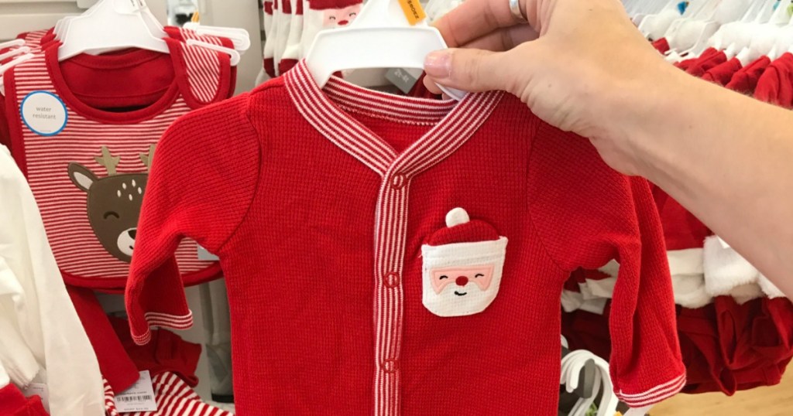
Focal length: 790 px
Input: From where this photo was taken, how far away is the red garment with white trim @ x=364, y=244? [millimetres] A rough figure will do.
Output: 530
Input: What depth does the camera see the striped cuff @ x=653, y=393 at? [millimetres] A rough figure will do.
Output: 536
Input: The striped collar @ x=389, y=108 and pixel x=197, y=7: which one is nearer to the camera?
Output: striped collar @ x=389, y=108
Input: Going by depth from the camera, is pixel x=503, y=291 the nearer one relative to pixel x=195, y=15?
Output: Yes
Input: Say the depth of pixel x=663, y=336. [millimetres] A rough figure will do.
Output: 536
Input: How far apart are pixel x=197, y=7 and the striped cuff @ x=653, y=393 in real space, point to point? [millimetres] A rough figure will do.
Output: 534
